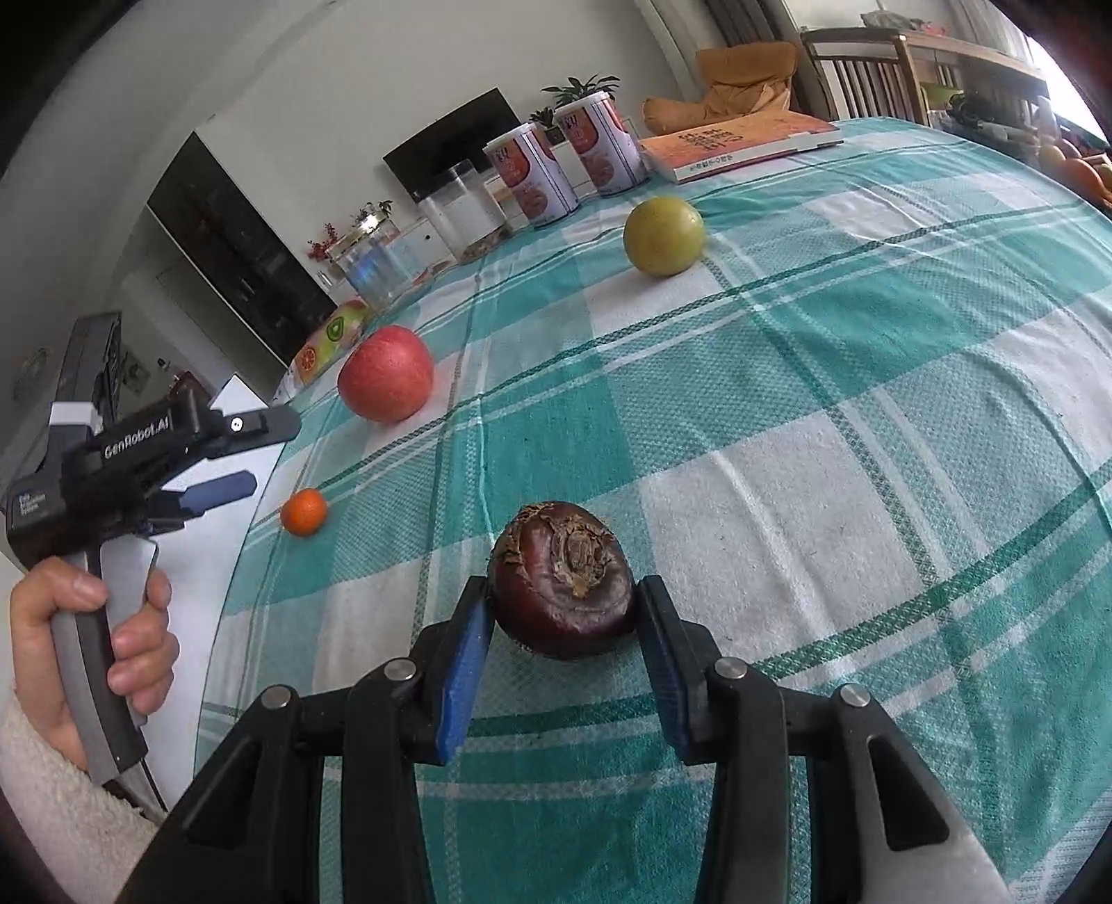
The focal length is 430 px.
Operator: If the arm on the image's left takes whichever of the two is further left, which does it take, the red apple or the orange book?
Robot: the red apple
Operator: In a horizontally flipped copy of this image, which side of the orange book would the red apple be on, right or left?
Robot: right
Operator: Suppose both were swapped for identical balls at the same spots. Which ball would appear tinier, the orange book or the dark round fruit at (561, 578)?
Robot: the orange book
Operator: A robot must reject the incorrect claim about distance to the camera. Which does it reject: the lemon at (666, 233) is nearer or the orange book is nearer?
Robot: the orange book is nearer
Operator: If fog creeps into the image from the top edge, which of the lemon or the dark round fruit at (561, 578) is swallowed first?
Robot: the lemon
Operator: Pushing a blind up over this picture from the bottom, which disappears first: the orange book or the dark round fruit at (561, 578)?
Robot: the dark round fruit
